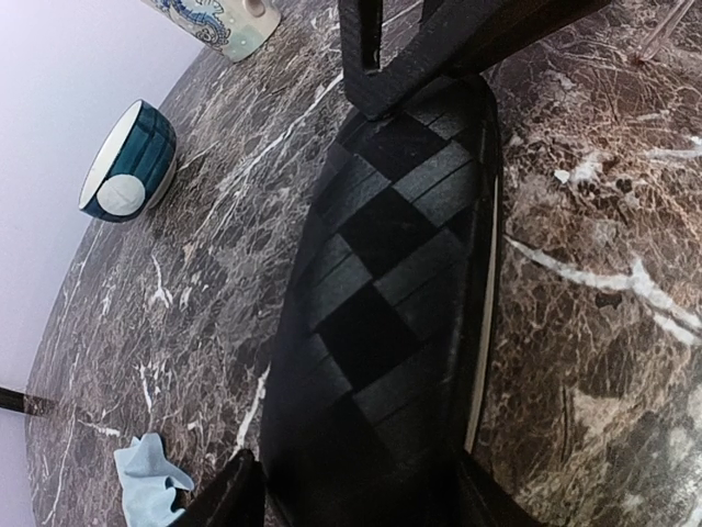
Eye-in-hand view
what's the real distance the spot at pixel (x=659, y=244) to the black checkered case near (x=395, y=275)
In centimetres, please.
8.5 cm
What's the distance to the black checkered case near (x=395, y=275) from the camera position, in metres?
0.095 m
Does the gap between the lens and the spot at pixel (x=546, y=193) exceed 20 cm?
no
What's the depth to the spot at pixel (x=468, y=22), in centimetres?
6.2 cm
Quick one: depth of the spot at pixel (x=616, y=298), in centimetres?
9.1 cm
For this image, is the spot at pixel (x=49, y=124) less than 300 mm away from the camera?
no
